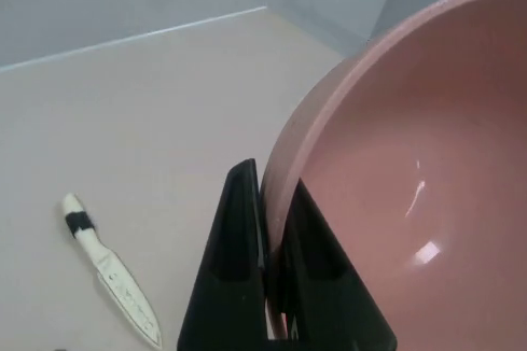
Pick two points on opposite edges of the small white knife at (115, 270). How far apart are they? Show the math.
Actual size ≈ 2.7 cm
Edges: (101, 280), (124, 265)
Size in the image = √((124 - 101)² + (280 - 265)²) = 27 px
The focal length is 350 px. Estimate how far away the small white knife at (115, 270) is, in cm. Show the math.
Depth = focal length · actual size / size in the image = 350 · 2.7 / 27 = 35.0 cm
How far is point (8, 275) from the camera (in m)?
0.35
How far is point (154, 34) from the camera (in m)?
0.70
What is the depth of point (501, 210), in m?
0.15
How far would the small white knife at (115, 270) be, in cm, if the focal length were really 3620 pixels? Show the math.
Depth = focal length · actual size / size in the image = 3620 · 2.7 / 27 = 362.0 cm
